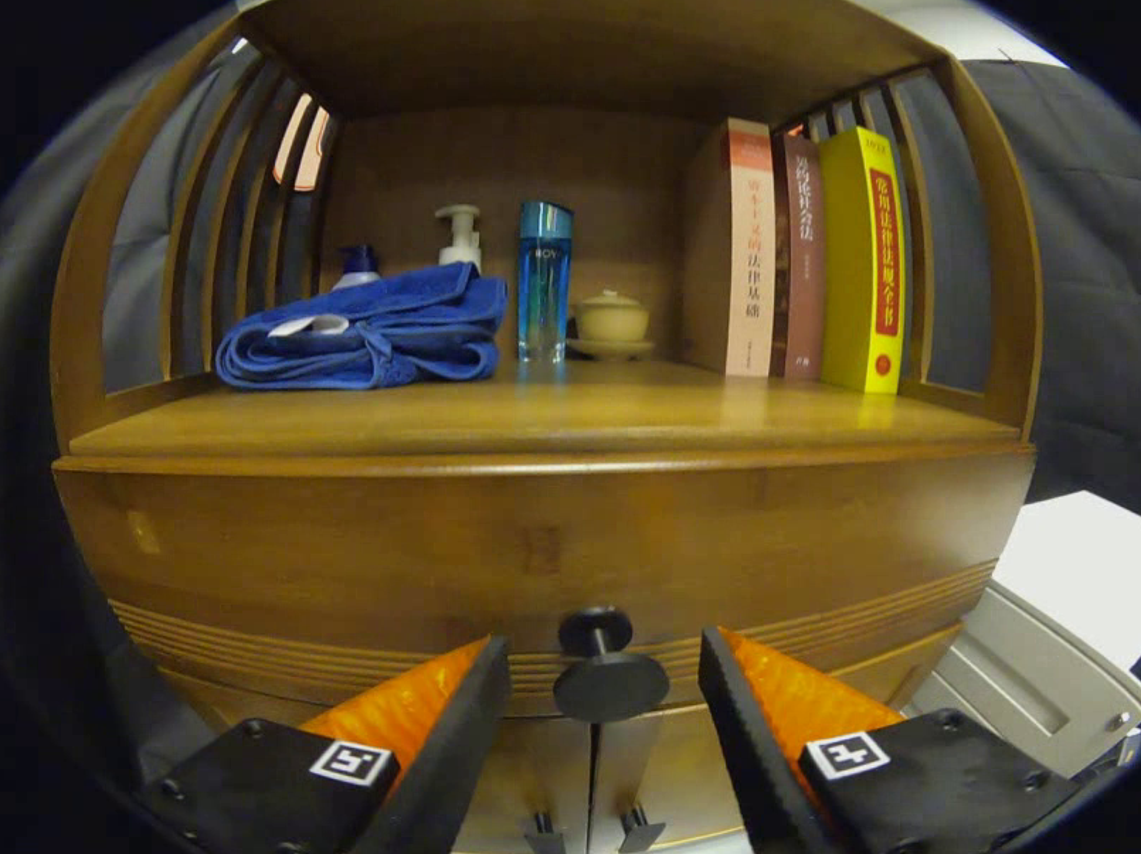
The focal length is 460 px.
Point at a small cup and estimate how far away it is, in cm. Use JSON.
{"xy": [611, 315], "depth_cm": 44.1}
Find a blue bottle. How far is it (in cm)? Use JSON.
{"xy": [542, 215], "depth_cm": 40.9}
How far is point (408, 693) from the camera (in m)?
0.101
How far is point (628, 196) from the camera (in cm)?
45.3
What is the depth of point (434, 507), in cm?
13.4
